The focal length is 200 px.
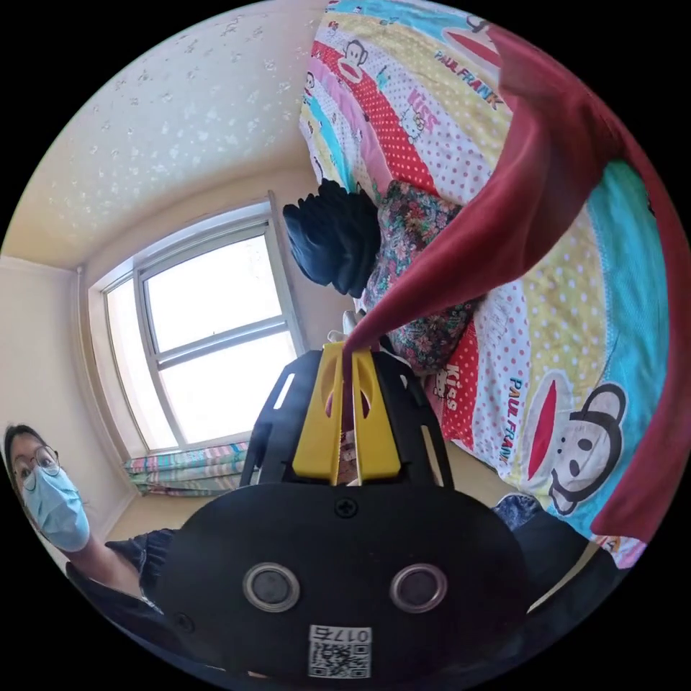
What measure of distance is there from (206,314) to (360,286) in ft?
4.63

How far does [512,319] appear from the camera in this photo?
0.759 feet

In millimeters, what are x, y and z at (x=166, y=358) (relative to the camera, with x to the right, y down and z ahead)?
(-1563, 60, 1347)

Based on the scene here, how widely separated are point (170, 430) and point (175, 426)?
8.2 cm

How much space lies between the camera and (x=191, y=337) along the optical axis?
1.40 meters

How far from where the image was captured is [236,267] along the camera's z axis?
4.676 feet

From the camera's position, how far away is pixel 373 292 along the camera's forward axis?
20.78 inches

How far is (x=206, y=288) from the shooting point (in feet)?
4.54

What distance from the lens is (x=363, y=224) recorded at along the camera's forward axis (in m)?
0.50

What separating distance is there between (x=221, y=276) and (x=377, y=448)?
1807 millimetres

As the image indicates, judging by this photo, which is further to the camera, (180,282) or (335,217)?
(180,282)

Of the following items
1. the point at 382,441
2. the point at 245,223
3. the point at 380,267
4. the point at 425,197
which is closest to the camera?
the point at 382,441

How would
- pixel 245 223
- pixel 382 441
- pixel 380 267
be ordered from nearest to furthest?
pixel 382 441, pixel 380 267, pixel 245 223

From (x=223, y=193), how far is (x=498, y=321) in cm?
185.5

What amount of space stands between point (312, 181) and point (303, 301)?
0.98 meters

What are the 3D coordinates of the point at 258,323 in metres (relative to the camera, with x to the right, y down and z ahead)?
(-0.673, -0.214, 1.470)

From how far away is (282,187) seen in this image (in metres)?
1.19

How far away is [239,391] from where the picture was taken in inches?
59.61

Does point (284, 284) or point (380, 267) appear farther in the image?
point (284, 284)

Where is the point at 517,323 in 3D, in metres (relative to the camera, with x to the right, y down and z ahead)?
(0.245, -0.039, 0.223)

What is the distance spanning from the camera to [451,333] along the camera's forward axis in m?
0.34

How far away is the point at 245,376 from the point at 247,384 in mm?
67

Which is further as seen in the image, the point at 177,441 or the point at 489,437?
the point at 177,441
